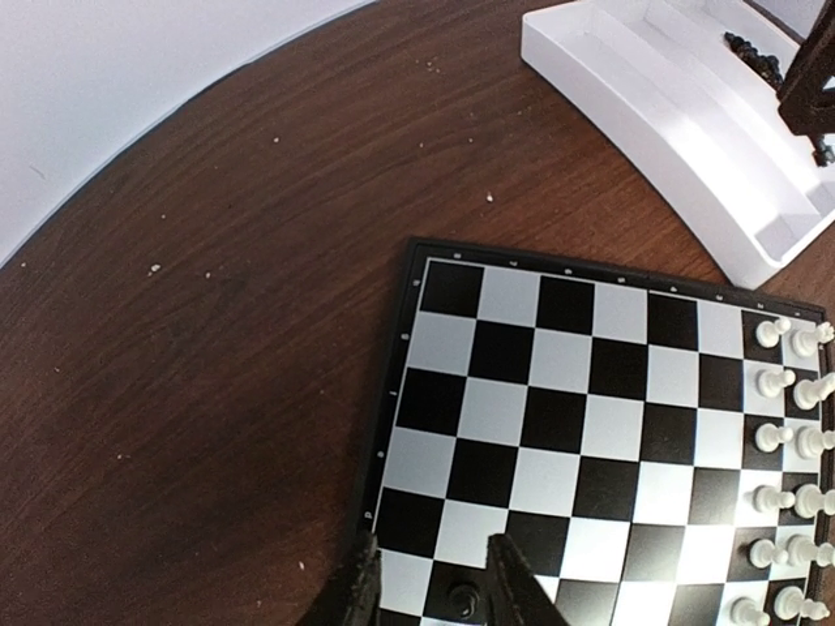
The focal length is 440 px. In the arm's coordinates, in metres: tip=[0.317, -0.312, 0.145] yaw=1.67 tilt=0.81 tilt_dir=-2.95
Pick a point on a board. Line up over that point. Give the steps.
Board: pixel (572, 407)
Spot straight below the gripper: (455, 522)
Gap right in the picture ≈ 0.060 m
Gap up in the picture ≈ 0.055 m
Picture right, in the arm's axes = (cos(yaw), sin(yaw)) = (cos(1.67), sin(1.67)) = (-0.099, 0.995)
Picture up, in the arm's axes = (-sin(yaw), cos(yaw)) = (-0.995, -0.099)
Move = gap right × picture right + gap up × picture up = 0.060 × (-0.099, 0.995) + 0.055 × (-0.995, -0.099) = (-0.061, 0.054) m
Goal = tip + move = (0.317, -0.312) + (-0.061, 0.054) = (0.256, -0.258) m
Length of the move = √((-0.061)² + 0.054²) = 0.081 m
Lined up already (within 0.02 m)? 0.081 ≥ 0.02, so no
